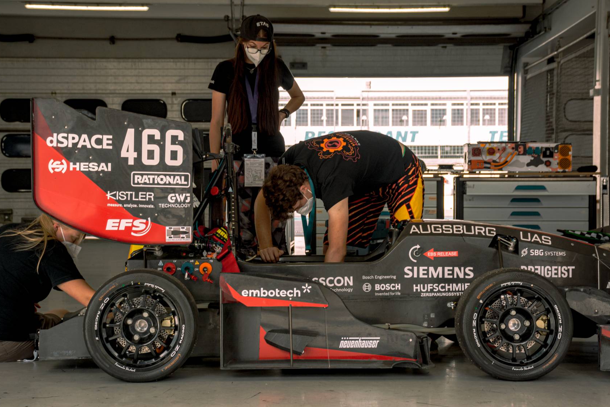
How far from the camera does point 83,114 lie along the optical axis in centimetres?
261

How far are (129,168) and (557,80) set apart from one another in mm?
7527

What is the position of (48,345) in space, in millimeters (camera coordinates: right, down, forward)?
(-1163, 643, 2681)

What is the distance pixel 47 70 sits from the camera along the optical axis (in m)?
10.5

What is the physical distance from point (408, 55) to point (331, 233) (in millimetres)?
7560

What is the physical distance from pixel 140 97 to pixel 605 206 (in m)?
7.79

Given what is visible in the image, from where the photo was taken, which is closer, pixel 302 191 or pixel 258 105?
pixel 302 191

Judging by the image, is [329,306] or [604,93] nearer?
[329,306]

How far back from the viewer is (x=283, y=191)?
2.78 meters

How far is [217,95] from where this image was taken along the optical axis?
11.6 ft

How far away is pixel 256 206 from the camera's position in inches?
127

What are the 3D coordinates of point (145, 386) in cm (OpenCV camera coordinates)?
(-68, 78, 252)

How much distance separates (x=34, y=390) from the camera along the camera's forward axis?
8.17ft

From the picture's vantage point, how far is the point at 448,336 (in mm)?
3317

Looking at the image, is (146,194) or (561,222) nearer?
(146,194)

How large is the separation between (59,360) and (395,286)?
1735 mm

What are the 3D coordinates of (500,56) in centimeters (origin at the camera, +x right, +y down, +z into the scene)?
(327, -245, 973)

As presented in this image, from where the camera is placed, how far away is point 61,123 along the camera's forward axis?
2570mm

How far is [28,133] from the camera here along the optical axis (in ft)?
34.9

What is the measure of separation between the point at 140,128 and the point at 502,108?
8762mm

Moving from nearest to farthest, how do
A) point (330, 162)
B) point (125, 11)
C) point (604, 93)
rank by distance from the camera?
point (330, 162) → point (604, 93) → point (125, 11)

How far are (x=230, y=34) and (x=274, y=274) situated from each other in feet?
26.9

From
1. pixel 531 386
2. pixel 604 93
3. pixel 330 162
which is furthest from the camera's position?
pixel 604 93
